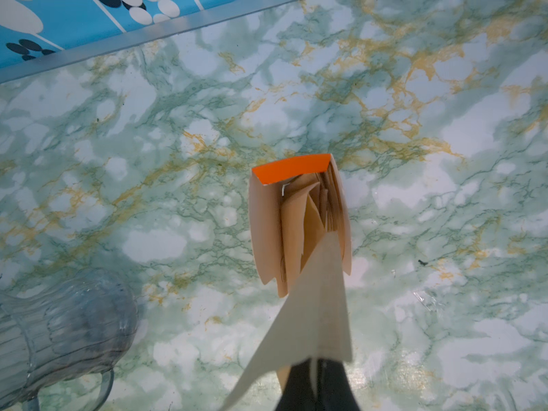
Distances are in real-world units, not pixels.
(1) Between point 382,307 and point 61,238, how far is it?
Solution: Approximately 40.9 cm.
(2) Given 50 cm, is point 381,39 nearer the camera than that?
Solution: Yes.
(3) Find the depth of point 61,238.
Solution: Approximately 35.4 cm.
(4) Which is closer to where the photo was taken from, point 149,69 or point 502,310?
Solution: Point 502,310.
